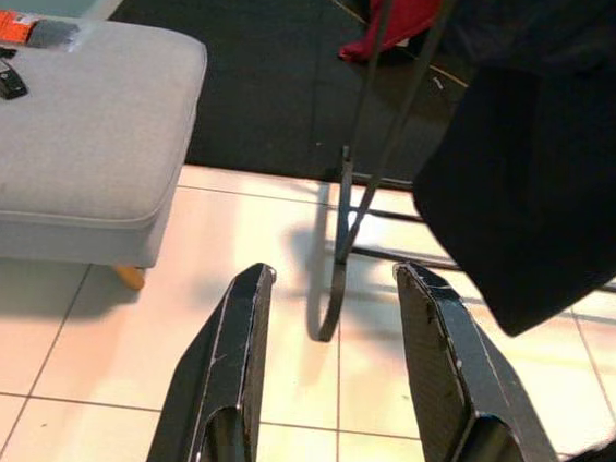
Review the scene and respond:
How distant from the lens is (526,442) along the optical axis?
6.4cm

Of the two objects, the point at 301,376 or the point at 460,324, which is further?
the point at 301,376

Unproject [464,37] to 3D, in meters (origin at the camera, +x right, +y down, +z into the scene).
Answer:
(0.207, -0.255, 0.570)

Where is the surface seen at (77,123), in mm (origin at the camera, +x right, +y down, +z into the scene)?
(-375, -175, 709)

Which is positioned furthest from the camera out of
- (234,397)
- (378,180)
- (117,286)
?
(117,286)

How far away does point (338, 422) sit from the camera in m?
0.818

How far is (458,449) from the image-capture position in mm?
72

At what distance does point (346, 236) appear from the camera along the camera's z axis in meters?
0.902

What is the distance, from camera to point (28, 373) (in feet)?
2.652

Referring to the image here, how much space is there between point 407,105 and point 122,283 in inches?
27.73

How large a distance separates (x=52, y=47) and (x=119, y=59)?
0.413 feet

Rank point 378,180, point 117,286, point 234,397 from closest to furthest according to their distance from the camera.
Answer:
1. point 234,397
2. point 378,180
3. point 117,286

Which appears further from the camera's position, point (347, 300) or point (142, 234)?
point (347, 300)

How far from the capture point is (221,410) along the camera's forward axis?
67mm

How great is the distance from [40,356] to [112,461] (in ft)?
0.811

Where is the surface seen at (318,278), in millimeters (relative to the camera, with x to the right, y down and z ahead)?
(24, 107, 1009)

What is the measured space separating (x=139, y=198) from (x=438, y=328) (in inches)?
25.20

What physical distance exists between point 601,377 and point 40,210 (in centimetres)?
110.4

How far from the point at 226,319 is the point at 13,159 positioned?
2.333ft

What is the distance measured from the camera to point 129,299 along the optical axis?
0.921 meters

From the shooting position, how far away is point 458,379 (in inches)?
2.87

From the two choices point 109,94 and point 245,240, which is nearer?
point 109,94

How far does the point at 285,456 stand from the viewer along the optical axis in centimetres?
77.2
